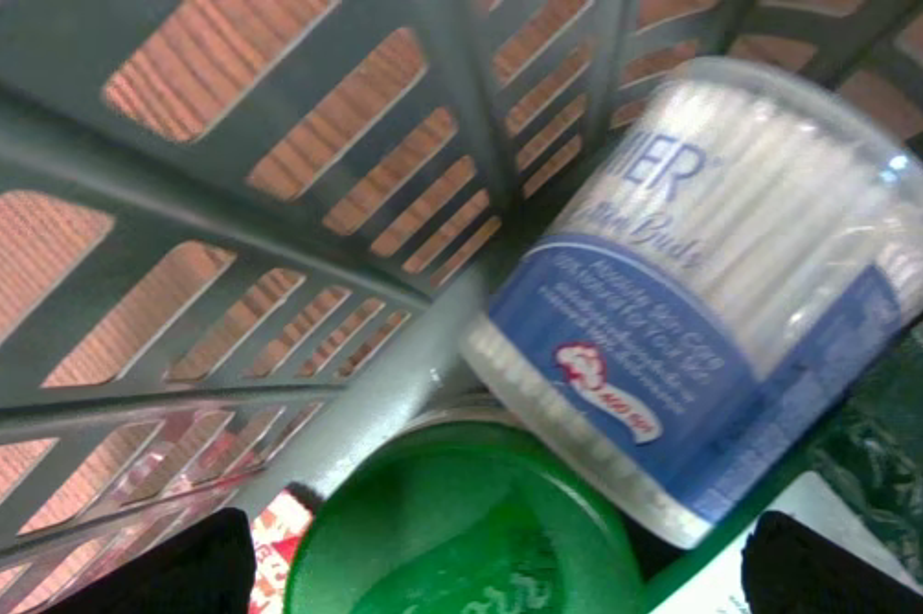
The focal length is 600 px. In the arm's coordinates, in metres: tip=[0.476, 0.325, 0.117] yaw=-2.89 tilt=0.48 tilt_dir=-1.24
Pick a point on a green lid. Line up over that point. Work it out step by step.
Green lid: pixel (466, 563)
Going straight down, the gripper lands at: (490, 525)
Offset right in the picture ≈ -0.004 m
Offset up in the picture ≈ -0.006 m
Picture right, in the arm's axes = (cos(yaw), sin(yaw)) = (cos(-2.89), sin(-2.89)) = (-0.969, -0.249)
Picture up, in the arm's axes = (-sin(yaw), cos(yaw)) = (0.249, -0.969)
Move = offset right · picture right + offset up · picture up = -0.004 · (-0.969, -0.249) + (-0.006) · (0.249, -0.969) = (0.002, 0.007) m
Target = tip + move = (0.476, 0.325) + (0.002, 0.007) = (0.478, 0.332) m
Length of the move = √(0.002² + 0.007²) = 0.007 m
Lined up before moving (within 0.02 m)? 0.007 < 0.02, so yes
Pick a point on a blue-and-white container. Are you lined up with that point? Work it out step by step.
Blue-and-white container: pixel (732, 267)
Going straight down, the gripper lands at: (490, 525)
Offset right in the picture ≈ 0.045 m
Offset up in the picture ≈ 0.046 m
Picture right, in the arm's axes = (cos(yaw), sin(yaw)) = (cos(-2.89), sin(-2.89)) = (-0.969, -0.249)
Picture up, in the arm's axes = (-sin(yaw), cos(yaw)) = (0.249, -0.969)
Move = offset right · picture right + offset up · picture up = 0.045 · (-0.969, -0.249) + 0.046 · (0.249, -0.969) = (-0.032, -0.056) m
Target = tip + move = (0.476, 0.325) + (-0.032, -0.056) = (0.444, 0.269) m
Length of the move = √((-0.032)² + (-0.056)²) = 0.064 m
Lined up (within 0.02 m)? 0.064 ≥ 0.02, so no
